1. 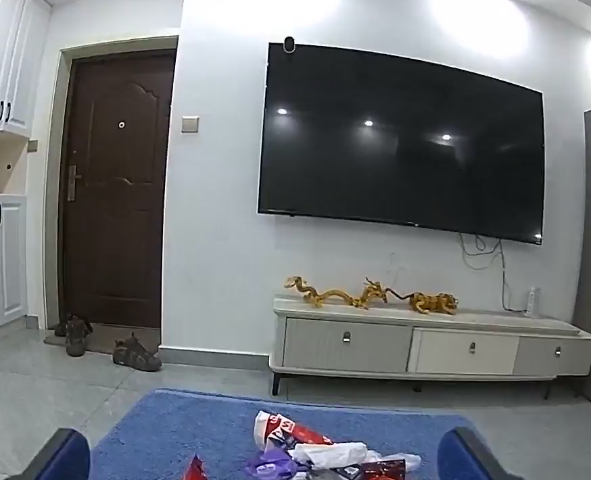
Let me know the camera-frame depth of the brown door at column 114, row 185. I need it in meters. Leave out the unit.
2.63
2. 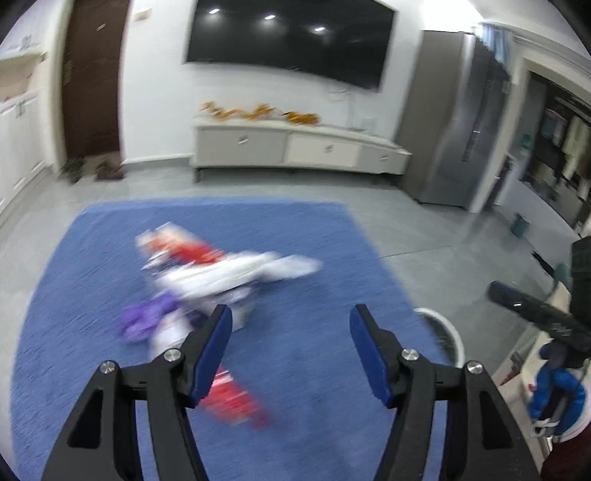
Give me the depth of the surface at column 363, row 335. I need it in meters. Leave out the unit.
0.10
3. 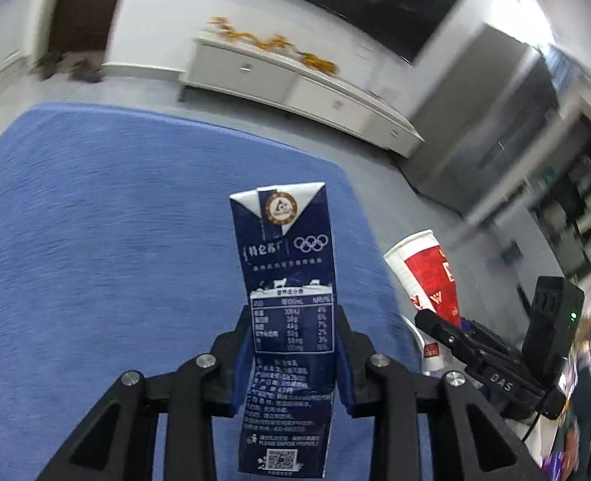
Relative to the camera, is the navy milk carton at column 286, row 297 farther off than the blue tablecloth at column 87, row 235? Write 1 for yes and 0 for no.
0
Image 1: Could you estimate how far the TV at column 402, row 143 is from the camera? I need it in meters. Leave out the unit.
1.98
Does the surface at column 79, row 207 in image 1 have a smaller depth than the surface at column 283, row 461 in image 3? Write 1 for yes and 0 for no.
0
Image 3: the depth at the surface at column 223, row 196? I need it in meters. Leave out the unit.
0.29
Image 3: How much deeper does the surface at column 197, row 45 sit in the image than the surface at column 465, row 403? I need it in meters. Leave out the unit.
0.90
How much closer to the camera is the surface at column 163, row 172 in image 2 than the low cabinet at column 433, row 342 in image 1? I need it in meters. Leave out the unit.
0.29
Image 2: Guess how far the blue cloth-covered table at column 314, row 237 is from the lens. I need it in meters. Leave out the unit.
0.42
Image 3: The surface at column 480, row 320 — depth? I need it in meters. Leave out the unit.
1.32
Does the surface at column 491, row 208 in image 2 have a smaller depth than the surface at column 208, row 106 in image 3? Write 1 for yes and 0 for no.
0
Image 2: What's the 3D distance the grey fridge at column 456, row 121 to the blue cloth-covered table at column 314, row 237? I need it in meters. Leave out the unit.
1.89
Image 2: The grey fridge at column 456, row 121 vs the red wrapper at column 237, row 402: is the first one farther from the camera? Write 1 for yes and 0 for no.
1
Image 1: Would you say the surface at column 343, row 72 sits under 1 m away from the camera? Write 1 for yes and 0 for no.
0
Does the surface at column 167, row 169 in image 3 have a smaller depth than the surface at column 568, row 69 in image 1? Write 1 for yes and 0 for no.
1
